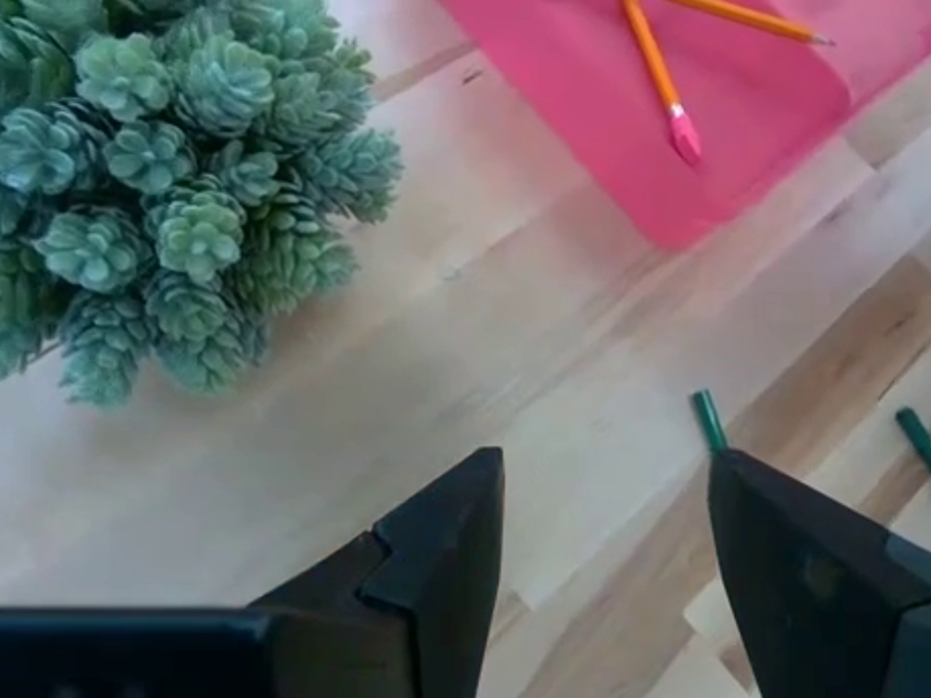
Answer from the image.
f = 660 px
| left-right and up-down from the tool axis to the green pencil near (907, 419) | 17 centimetres to the right, 8 centimetres down |
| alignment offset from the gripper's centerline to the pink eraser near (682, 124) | 5 centimetres to the right, 6 centimetres up |
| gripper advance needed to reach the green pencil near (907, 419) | 20 centimetres |
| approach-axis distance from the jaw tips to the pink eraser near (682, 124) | 26 centimetres |
